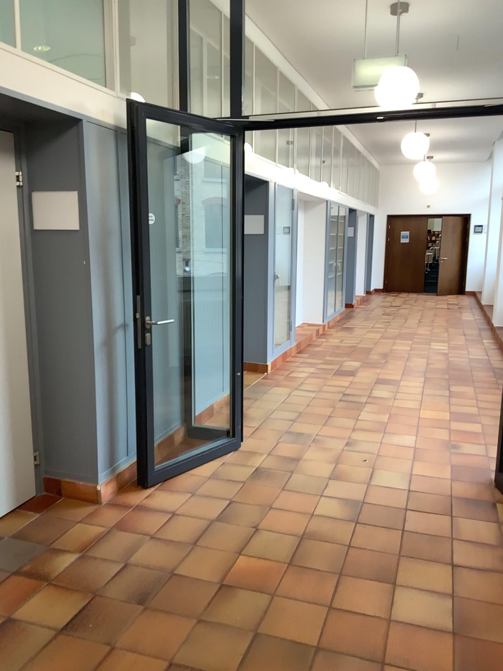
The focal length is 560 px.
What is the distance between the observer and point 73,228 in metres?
3.15

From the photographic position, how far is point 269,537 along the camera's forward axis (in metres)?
2.90

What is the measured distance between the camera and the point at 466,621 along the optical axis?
228 cm

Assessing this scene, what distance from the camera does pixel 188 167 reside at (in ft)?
13.4

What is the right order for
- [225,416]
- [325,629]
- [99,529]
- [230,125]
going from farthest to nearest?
[225,416], [230,125], [99,529], [325,629]

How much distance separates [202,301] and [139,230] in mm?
1204

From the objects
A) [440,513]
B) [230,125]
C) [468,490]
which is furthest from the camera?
[230,125]

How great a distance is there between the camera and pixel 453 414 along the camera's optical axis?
4844 mm

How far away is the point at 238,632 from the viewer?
2203 mm

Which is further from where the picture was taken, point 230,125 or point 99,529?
point 230,125

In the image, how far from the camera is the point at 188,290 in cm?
420

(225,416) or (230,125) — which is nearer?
(230,125)

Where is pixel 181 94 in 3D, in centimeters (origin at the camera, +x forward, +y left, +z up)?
(394, 49, 165)

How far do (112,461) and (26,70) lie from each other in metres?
2.17

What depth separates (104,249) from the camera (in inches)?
126

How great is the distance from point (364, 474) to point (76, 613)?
79.1 inches

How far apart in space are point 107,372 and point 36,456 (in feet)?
2.22

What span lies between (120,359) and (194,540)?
1132 mm

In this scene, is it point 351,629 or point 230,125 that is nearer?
point 351,629

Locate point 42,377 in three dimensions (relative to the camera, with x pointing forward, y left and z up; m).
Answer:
(3.29, 1.23, -0.29)

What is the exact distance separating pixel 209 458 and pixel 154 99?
261 cm

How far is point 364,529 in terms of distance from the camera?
2977 mm

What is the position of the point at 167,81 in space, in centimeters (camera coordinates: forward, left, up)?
(398, 59, 176)
